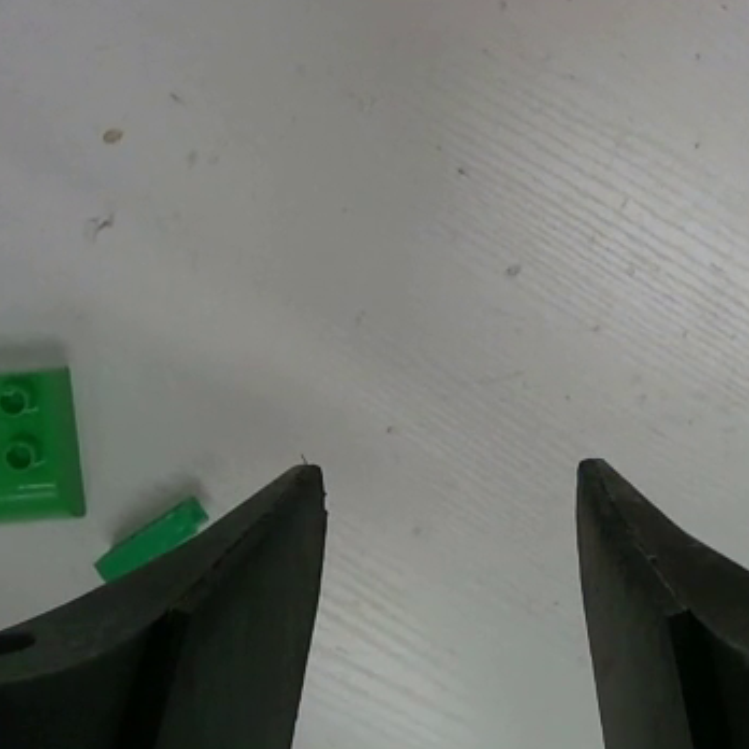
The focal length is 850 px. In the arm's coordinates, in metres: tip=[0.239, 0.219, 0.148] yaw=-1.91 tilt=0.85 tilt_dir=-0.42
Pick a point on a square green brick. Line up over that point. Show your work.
Square green brick: at (9, 437)
Where the gripper would land: (432, 421)
Gap right in the picture ≈ -0.124 m
Gap up in the picture ≈ -0.001 m
Picture right, in the arm's axes = (cos(yaw), sin(yaw)) = (cos(-1.91), sin(-1.91)) = (-0.333, -0.943)
Picture up, in the arm's axes = (-sin(yaw), cos(yaw)) = (0.943, -0.333)
Move = gap right × picture right + gap up × picture up = -0.124 × (-0.333, -0.943) + (-0.001) × (0.943, -0.333) = (0.040, 0.117) m
Goal = tip + move = (0.239, 0.219) + (0.040, 0.117) = (0.279, 0.336) m
Length of the move = √(0.040² + 0.117²) = 0.124 m
Already lined up (within 0.02 m)? 0.124 ≥ 0.02, so no
